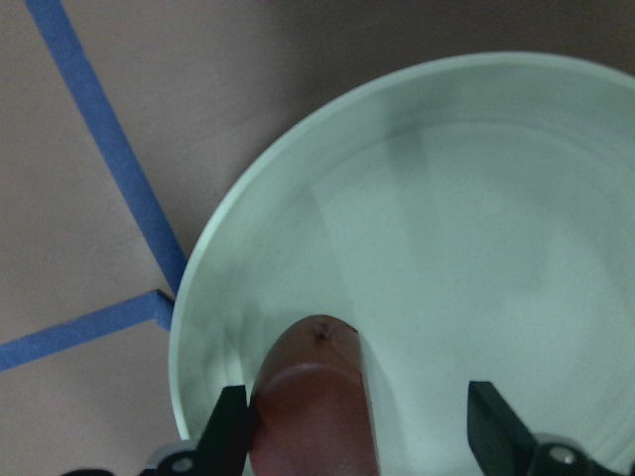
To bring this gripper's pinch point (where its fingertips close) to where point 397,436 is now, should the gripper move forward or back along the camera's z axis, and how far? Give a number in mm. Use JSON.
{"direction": "forward", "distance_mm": 24}

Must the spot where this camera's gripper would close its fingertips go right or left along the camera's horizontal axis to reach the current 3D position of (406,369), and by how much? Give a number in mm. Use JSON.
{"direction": "right", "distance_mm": 21}

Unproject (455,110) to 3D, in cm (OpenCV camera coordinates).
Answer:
(4.2, -4.0, 14.4)

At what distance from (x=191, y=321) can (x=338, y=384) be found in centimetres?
5.0

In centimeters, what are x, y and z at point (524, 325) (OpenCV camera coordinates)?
(7.7, 3.4, 17.4)

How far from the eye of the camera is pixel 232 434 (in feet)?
0.409

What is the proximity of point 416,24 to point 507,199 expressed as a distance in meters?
0.067

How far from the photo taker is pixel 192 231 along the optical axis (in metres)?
0.162

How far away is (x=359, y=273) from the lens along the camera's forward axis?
16.5 cm

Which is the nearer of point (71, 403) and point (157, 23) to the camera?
point (157, 23)

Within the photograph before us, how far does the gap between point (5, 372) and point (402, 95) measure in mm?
175

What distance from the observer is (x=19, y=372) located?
0.173 metres

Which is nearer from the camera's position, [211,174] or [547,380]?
[211,174]

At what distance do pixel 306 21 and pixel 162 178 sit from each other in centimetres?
7.0

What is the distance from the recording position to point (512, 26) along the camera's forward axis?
5.82 inches

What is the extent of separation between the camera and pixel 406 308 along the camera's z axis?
0.170 meters

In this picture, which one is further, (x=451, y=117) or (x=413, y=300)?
(x=413, y=300)

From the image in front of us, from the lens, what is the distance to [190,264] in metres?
0.136

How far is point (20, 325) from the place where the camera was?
0.551ft

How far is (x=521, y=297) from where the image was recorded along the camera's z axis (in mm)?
171

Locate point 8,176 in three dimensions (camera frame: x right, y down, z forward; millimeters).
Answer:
(-105, -21, 153)

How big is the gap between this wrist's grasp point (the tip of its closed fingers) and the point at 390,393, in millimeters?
24

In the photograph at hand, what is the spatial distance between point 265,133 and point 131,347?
95mm

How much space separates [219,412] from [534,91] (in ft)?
0.431

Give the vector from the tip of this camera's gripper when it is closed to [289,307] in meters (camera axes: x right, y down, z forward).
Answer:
(-0.024, -0.033, 0.006)
